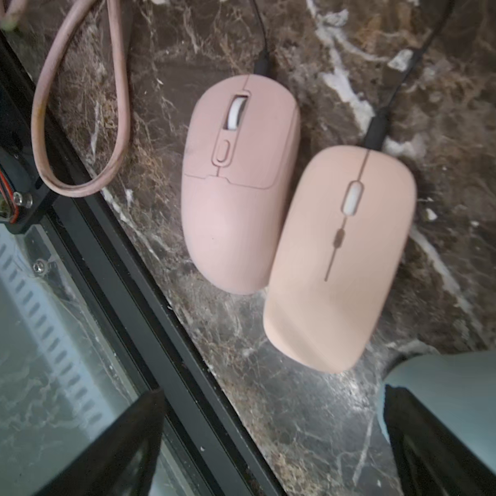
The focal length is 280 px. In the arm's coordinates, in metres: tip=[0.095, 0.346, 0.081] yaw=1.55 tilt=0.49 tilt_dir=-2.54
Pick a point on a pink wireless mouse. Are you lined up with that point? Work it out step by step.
Pink wireless mouse: at (242, 141)
Where the gripper would land: (300, 354)
Offset right in the image ≈ -0.029 m
Offset up in the image ≈ 0.093 m
Image right, in the arm's axes = (cos(yaw), sin(yaw)) = (cos(1.55), sin(1.55)) = (0.021, 1.000)
Image up, in the arm's axes = (-sin(yaw), cos(yaw)) = (-1.000, 0.021)
Move = offset right · image right + offset up · image up = -0.029 · (0.021, 1.000) + 0.093 · (-1.000, 0.021) = (-0.094, -0.027) m
Goal = tip + move = (0.095, 0.346) + (-0.094, -0.027) = (0.001, 0.319) m
Length of the move = √((-0.094)² + (-0.027)²) = 0.098 m
Lined up (within 0.02 m)? 0.098 ≥ 0.02, so no
